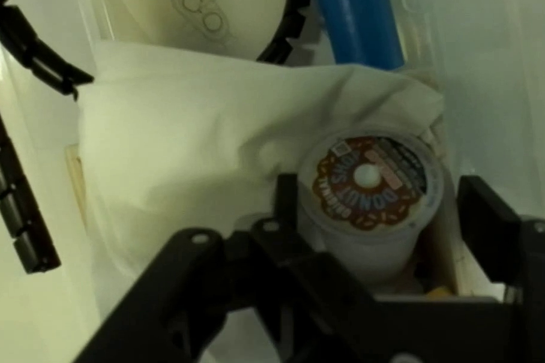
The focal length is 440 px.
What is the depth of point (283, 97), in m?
0.139
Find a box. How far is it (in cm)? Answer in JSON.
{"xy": [459, 272], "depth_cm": 15.8}
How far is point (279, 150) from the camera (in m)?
0.152
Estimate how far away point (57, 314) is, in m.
0.226
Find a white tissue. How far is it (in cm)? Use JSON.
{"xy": [179, 128], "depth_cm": 13.9}
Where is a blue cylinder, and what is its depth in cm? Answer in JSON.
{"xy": [355, 2], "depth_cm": 18.3}
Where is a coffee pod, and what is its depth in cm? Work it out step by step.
Location: (371, 194)
Opposite edges: (311, 150), (421, 230)
Size in the image = √((421 - 311)² + (230 - 150)²) = 136 px
Real size ≈ 4.7 cm
Distance = focal length · real size / size in the image = 440 · 4.7 / 136 = 15.2 cm
